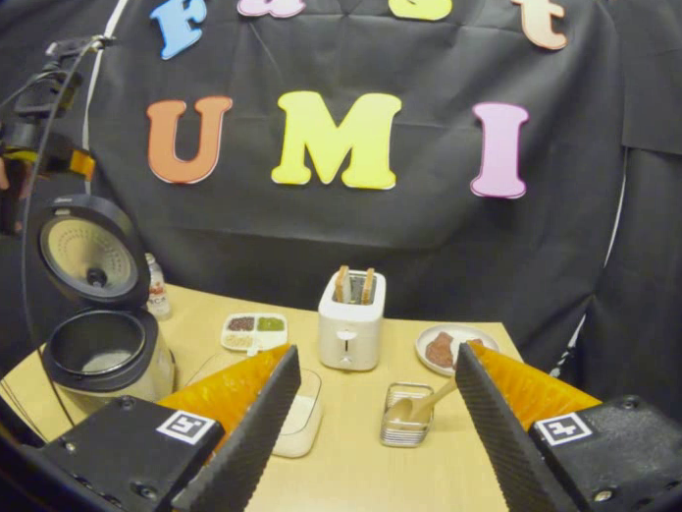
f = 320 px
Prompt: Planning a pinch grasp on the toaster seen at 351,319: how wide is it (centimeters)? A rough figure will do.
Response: 12 cm

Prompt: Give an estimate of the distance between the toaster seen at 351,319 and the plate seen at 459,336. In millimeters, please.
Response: 324 mm

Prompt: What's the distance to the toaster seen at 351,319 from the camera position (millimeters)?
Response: 567 mm

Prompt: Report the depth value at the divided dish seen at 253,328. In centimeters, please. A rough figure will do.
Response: 71 cm

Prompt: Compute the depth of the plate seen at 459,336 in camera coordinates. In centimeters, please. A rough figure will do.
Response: 73 cm

